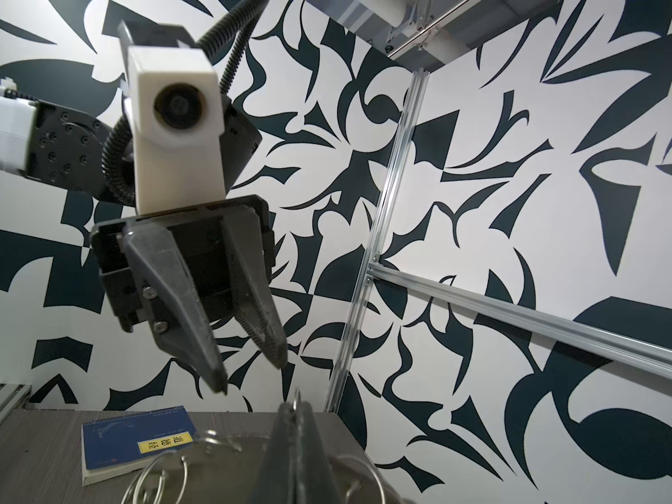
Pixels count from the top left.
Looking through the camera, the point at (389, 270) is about 0.763 meters away.
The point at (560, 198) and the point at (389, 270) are 0.358 meters apart.
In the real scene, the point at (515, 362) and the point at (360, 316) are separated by 0.404 meters, point to point.
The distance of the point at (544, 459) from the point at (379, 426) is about 0.343 meters.
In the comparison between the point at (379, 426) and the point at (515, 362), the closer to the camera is the point at (515, 362).
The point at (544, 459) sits 0.457 meters from the camera.
